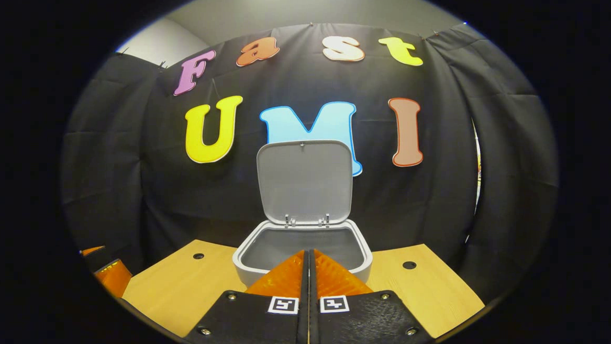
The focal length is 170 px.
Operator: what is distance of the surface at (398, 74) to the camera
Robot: 0.508 m
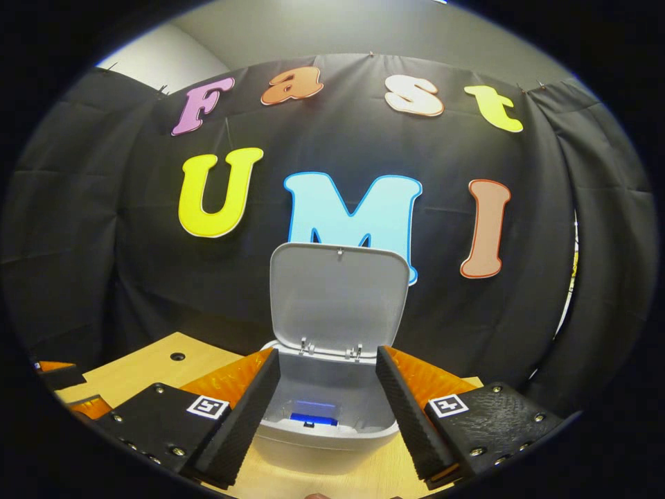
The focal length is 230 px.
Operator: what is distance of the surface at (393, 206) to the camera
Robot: 0.497 m
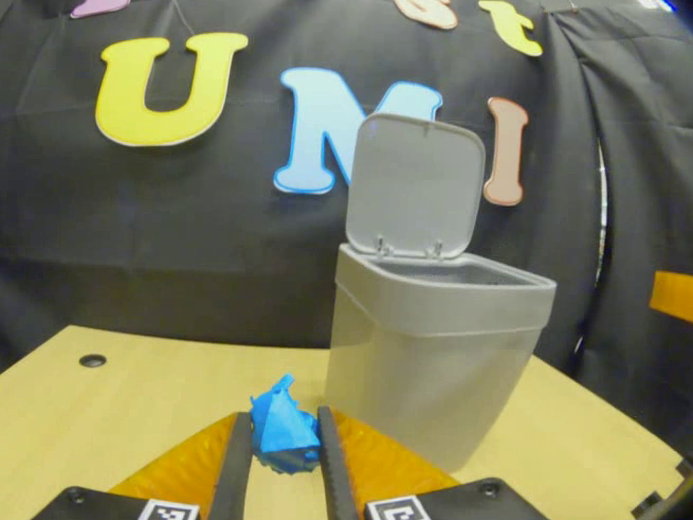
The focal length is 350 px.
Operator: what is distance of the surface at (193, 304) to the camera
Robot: 0.744 m
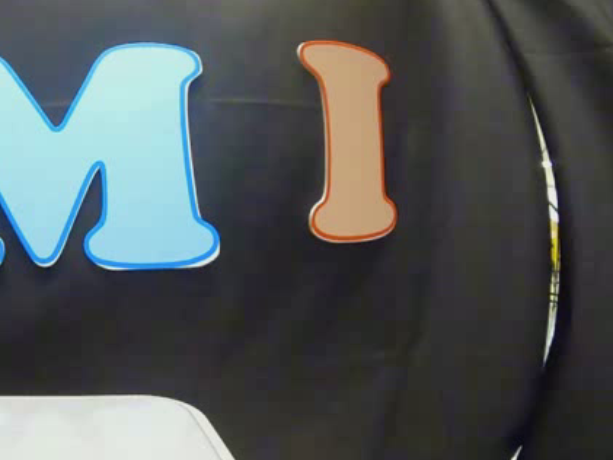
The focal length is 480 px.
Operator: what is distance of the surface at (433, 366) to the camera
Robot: 0.690 m
